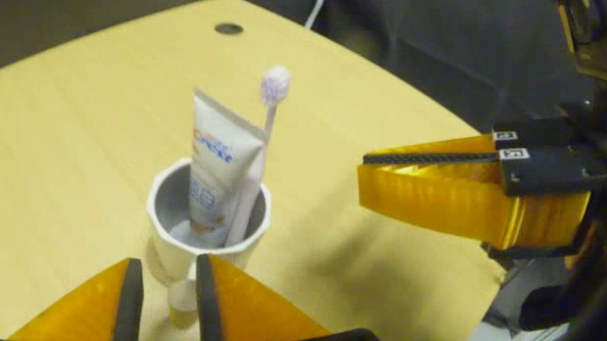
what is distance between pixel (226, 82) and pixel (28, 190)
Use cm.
33 cm
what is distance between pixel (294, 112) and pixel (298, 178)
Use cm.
12 cm
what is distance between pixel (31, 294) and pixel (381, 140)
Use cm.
49 cm
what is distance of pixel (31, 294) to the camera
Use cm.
21 cm
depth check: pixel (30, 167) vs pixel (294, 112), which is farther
pixel (294, 112)
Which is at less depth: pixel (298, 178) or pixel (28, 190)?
pixel (28, 190)
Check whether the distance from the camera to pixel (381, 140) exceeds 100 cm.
no
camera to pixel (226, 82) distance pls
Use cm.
46 cm
